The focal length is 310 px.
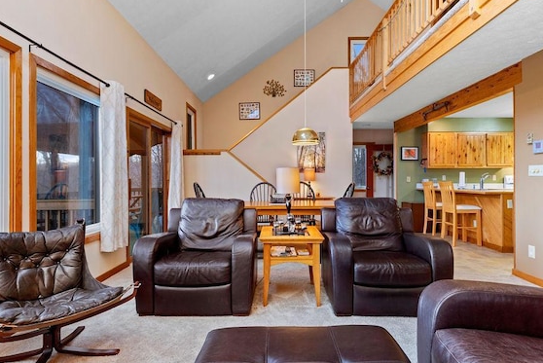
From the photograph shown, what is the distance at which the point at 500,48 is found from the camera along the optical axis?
9.10ft

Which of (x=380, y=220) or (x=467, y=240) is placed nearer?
(x=380, y=220)

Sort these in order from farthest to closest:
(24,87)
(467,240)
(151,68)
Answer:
(467,240) > (151,68) > (24,87)

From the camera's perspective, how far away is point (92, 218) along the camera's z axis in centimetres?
349

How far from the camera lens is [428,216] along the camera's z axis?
6559 millimetres

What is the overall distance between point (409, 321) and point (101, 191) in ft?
10.6

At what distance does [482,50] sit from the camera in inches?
110

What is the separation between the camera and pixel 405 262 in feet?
8.13

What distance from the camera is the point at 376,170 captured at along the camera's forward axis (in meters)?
8.17

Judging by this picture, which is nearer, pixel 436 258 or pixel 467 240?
pixel 436 258

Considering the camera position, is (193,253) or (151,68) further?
(151,68)

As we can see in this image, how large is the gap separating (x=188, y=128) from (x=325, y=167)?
125 inches

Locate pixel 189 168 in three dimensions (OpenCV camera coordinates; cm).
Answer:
(-163, -25, 608)

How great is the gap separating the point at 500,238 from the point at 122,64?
5954mm

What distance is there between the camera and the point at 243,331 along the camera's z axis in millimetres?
1398

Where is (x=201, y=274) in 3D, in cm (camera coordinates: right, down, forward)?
(-56, 75, 246)

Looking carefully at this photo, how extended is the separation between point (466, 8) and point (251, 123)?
599cm

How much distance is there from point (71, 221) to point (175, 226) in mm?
1090

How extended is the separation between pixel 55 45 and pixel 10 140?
3.20 ft

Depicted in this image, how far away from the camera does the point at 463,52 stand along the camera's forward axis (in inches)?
112

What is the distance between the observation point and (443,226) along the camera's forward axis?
18.3 feet

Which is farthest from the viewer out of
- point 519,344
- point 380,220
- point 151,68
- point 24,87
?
point 151,68

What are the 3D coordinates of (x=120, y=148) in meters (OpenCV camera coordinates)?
(-1.72, -0.38, 3.50)
